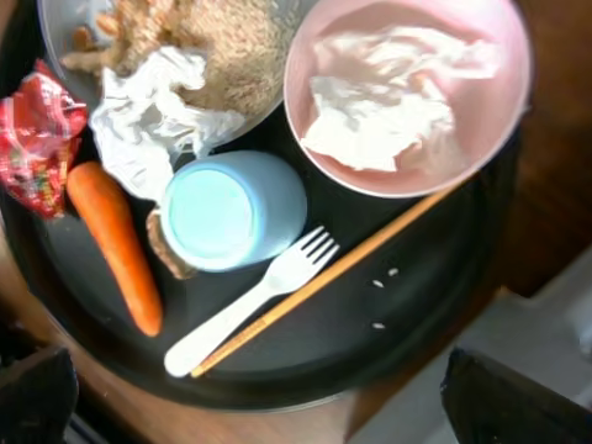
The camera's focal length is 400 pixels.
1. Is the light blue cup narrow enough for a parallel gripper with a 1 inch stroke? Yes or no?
no
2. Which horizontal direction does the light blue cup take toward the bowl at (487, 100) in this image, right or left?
right
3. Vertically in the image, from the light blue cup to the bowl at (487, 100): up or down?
up
